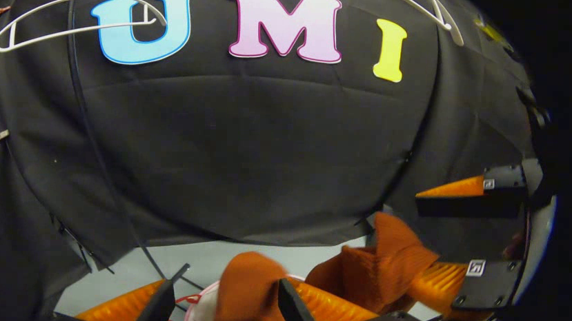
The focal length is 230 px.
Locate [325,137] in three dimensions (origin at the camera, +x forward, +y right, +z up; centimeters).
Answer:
(63.5, 11.7, 7.6)

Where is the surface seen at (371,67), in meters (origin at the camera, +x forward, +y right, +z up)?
(0.549, 0.262, 0.298)

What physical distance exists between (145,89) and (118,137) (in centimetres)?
18.7

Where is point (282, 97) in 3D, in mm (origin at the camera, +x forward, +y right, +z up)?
(543, -2, 181)

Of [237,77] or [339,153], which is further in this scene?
[339,153]

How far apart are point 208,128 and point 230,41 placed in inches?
10.30

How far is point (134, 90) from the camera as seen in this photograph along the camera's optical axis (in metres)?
0.432

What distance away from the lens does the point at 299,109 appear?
22.45 inches

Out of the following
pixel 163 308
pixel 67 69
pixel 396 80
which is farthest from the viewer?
pixel 396 80

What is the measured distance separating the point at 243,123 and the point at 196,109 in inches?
4.99

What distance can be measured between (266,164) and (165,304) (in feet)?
1.822

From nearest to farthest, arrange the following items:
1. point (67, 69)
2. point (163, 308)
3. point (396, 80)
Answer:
1. point (163, 308)
2. point (67, 69)
3. point (396, 80)

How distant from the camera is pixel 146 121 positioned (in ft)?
1.592

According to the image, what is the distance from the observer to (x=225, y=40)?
0.430 metres

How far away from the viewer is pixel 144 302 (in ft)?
0.264

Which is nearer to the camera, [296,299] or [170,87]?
[296,299]

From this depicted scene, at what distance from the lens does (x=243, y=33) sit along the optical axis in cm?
42.8

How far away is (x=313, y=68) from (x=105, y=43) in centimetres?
52.7

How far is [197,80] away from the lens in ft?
1.521

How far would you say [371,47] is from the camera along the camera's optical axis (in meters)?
0.512

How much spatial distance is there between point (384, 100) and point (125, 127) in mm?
753

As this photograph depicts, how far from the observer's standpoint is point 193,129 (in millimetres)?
529

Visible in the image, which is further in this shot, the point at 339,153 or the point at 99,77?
the point at 339,153
